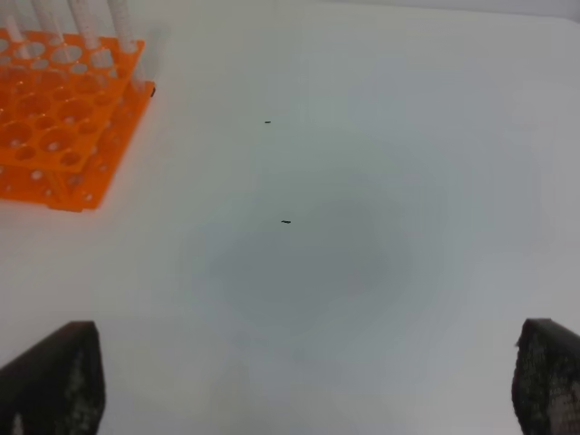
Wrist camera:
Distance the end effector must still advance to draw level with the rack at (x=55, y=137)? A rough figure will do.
The rack at (x=55, y=137): 35 centimetres.
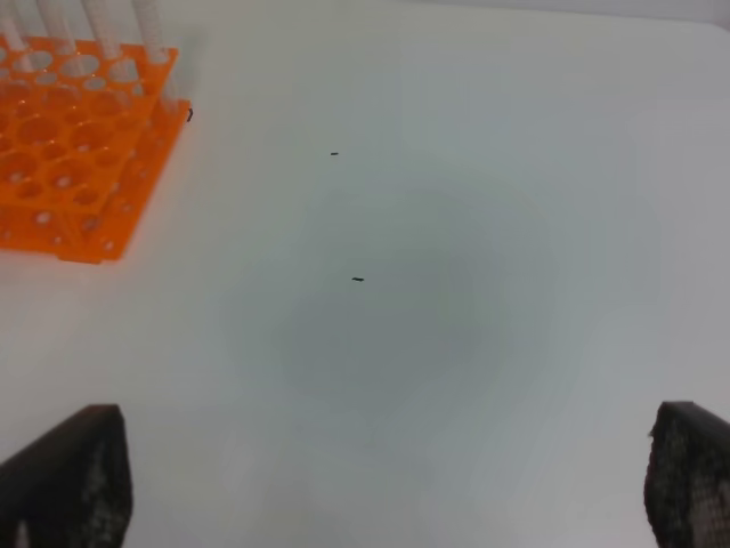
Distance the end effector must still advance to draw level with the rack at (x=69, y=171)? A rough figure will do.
The rack at (x=69, y=171): 35 centimetres.
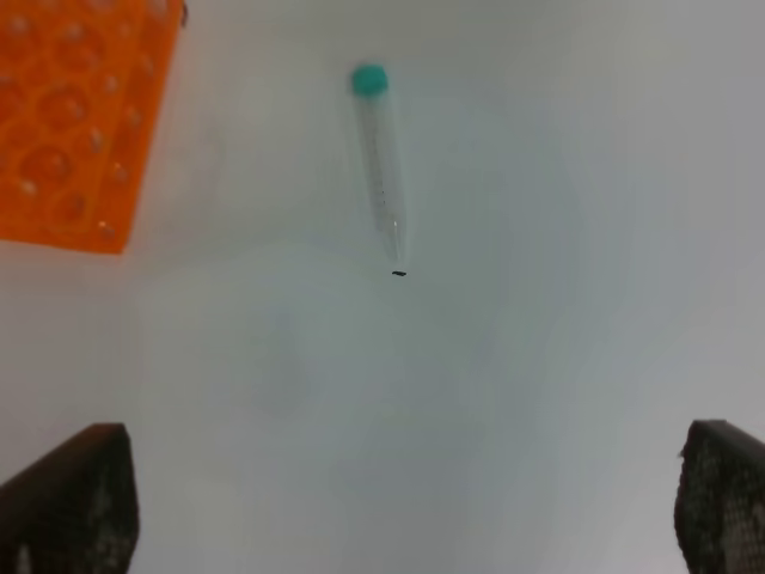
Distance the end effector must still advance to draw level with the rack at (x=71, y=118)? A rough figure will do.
The rack at (x=71, y=118): 29 centimetres.
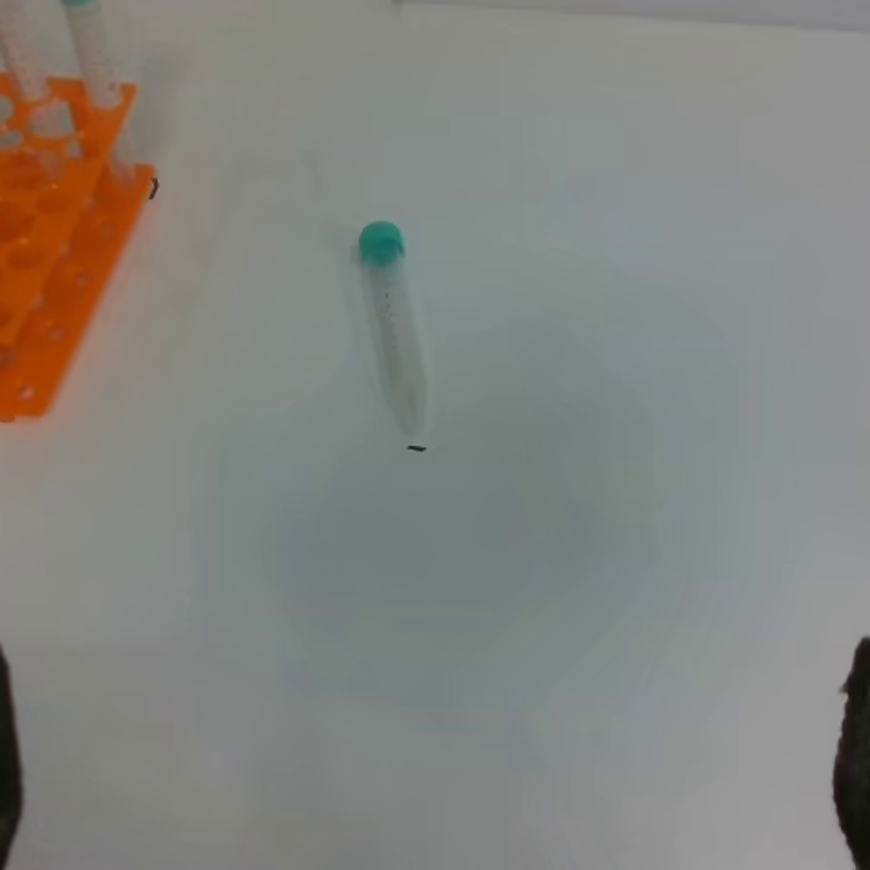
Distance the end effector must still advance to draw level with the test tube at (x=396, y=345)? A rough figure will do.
The test tube at (x=396, y=345): 39 centimetres.
